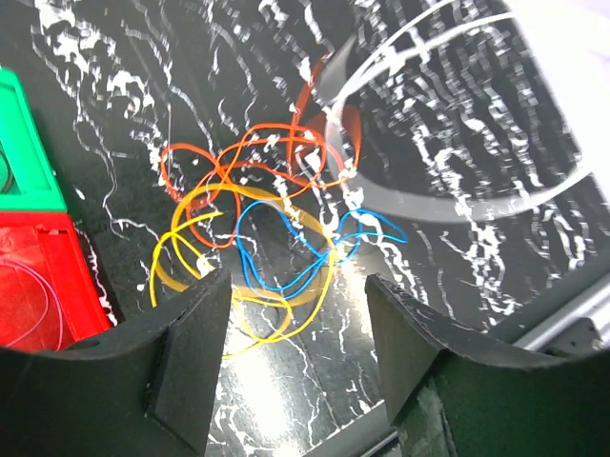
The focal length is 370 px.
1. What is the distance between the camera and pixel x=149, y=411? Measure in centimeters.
Approximately 7.2 cm
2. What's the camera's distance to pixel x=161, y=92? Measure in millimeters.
Approximately 359 mm
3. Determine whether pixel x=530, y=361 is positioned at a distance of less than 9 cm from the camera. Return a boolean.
True
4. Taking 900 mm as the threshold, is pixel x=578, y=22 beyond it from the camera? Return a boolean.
False
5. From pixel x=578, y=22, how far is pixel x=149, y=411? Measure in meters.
Approximately 0.711 m
